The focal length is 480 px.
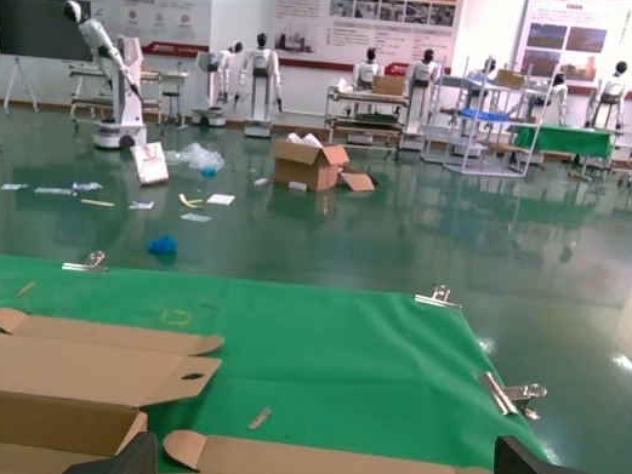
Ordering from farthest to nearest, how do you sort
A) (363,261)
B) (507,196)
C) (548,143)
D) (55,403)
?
(548,143) > (507,196) > (363,261) > (55,403)

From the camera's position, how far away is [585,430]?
1.602 meters

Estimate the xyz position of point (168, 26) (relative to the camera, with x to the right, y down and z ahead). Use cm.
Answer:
(-185.3, -264.2, 587.7)

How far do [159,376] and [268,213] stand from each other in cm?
313.5

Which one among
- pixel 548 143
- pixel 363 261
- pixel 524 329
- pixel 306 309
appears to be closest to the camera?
pixel 306 309

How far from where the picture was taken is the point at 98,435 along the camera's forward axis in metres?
0.408

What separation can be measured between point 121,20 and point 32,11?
1079 millimetres

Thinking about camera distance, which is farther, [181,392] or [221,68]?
[221,68]

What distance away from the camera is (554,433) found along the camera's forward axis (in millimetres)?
1573

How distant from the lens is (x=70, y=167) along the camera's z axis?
414.3cm

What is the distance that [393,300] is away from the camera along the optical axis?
2.562 feet

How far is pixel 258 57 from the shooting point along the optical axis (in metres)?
5.845

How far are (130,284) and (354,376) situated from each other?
39.5 centimetres

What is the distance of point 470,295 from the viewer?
2.617 meters

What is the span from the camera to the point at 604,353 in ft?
6.940

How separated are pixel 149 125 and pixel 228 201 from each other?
2.905 m

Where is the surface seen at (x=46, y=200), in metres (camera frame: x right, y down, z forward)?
(-1.940, -0.262, 3.333)

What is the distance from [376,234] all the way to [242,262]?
112.2 centimetres

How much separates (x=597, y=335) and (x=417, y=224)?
1.634 meters

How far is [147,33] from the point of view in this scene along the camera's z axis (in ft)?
19.337

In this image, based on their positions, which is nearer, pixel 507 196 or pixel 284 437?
pixel 284 437

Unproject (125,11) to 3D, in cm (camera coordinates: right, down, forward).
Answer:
(-236.0, -279.7, 578.8)
